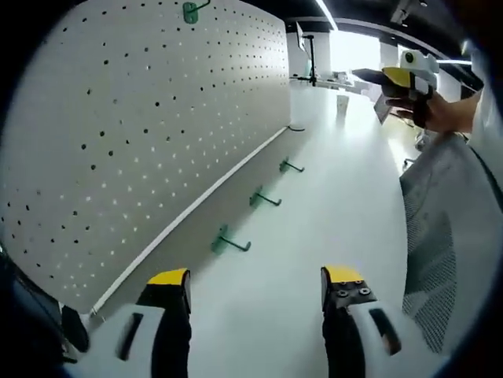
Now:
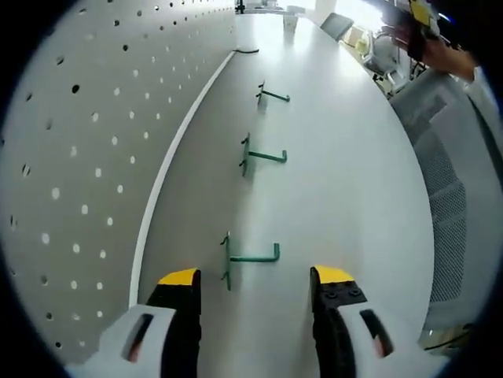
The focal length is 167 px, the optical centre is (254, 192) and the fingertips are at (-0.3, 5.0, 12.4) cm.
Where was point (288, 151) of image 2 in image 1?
[285, 201]
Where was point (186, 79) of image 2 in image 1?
[240, 143]
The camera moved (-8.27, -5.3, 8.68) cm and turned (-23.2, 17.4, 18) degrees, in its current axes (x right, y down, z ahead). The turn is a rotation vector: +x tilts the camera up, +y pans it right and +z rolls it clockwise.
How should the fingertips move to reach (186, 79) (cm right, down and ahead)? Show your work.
Match in image 1: (240, 143)
Lens distortion: too large to triangulate
Estimated depth ≈ 15.4 cm
Right of the camera ≈ -8.1 cm
Down from the camera ≈ -13.6 cm
From the fingertips = (right, down, depth) - fingertips = (-8.1, -13.6, 15.4) - (-0.3, 5.0, 12.4) = (-7.8, -18.6, 3.0) cm
Between the fingers? no
